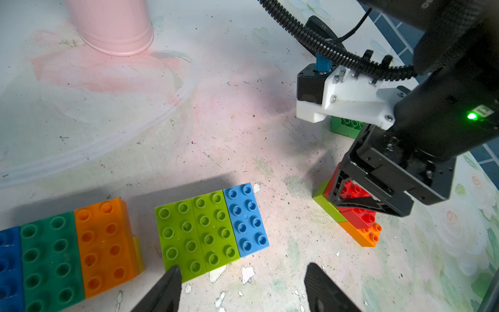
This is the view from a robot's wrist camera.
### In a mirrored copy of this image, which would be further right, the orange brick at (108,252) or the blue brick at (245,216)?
the orange brick

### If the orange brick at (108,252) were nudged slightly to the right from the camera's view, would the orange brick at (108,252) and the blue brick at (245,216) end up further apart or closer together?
closer together

